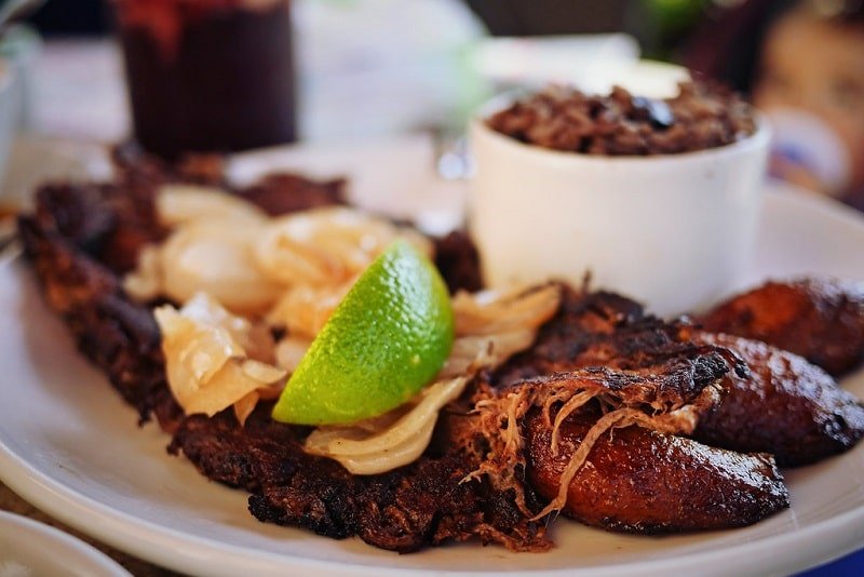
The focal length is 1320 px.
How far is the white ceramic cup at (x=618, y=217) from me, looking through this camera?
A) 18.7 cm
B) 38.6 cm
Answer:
B
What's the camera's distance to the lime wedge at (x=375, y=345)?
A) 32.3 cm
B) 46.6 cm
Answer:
A
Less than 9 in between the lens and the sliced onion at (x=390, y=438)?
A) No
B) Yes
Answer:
A
